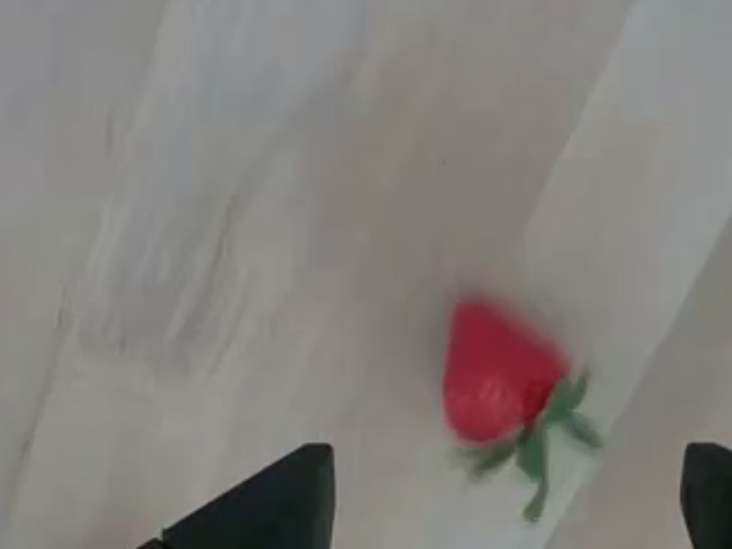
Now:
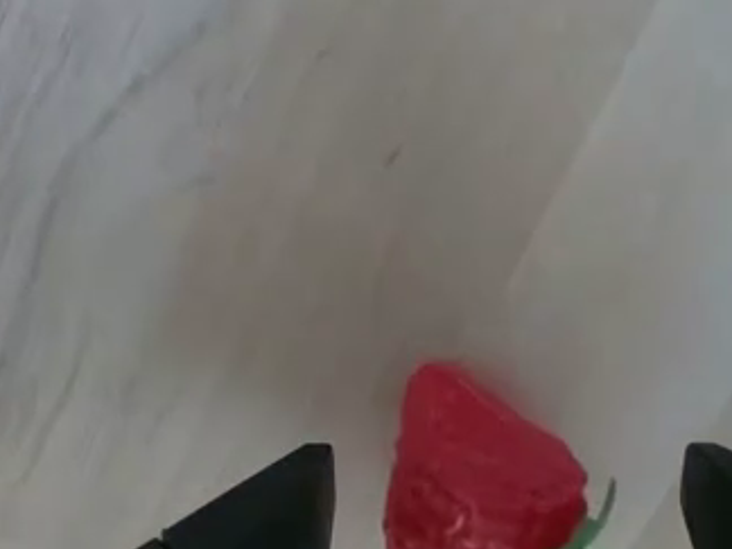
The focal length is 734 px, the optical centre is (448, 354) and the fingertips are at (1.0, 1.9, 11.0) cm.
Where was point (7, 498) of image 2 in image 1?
[200, 388]
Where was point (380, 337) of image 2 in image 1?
[440, 268]
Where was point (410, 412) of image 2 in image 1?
[456, 329]
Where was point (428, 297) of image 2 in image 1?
[470, 242]
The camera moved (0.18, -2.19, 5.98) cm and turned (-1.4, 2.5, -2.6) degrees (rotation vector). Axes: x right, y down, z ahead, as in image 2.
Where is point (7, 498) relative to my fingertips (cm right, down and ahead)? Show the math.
Same point in image 1: (200, 388)
Lens distortion: small
Corrected for the turn = (200, 388) rotated by (1.4, -2.5, 2.6) degrees = (163, 358)
Disparity in x = 163 − 7 = 156 px
Pixels from centre = 163 − 448 = -285 px
Depth = (focal length × move right − pixels from centre × move ahead) / disparity = (734 × 0.18 − (-285) × 5.98) / 156 = (132.12 − (-1704.3)) / 156 = 1836.42 / 156 = 11.8 cm
Right of the camera = (x − centre x) × depth / focal length = (7 − 448) × 11.8 / 734 = -7.1 cm
Down from the camera = (y − centre y) × depth / focal length = (498 − 354) × 11.8 / 734 = 2.3 cm
Offset = (right, down, depth) − fingertips = (-7.1, 2.3, 11.8) − (1.0, 1.9, 11.0) = (-8.1, 0.4, 0.8) cm
Would the fingertips close on that exact spot? no
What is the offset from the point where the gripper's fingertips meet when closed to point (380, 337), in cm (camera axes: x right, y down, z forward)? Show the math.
Same point in image 1: (440, 268)
Lens distortion: small
Corrected for the turn = (440, 268) rotated by (1.4, -2.5, 2.6) degrees = (412, 249)
Disparity in y = 249 − 337 = -88 px
Pixels from centre = 249 − 354 = -105 px
Depth = (focal length × move down − pixels from centre × move ahead) / disparity = (734 × (-2.19) − (-105) × 5.98) / (-88) = (-1607.46 − (-627.9)) / (-88) = -979.56 / (-88) = 11.1 cm
Right of the camera = (x − centre x) × depth / focal length = (380 − 448) × 11.1 / 734 = -1.0 cm
Down from the camera = (y − centre y) × depth / focal length = (337 − 354) × 11.1 / 734 = -0.3 cm
Offset = (right, down, depth) − fingertips = (-1.0, -0.3, 11.1) − (1.0, 1.9, 11.0) = (-2.0, -2.2, 0.1) cm
Would the fingertips close on that exact spot? no
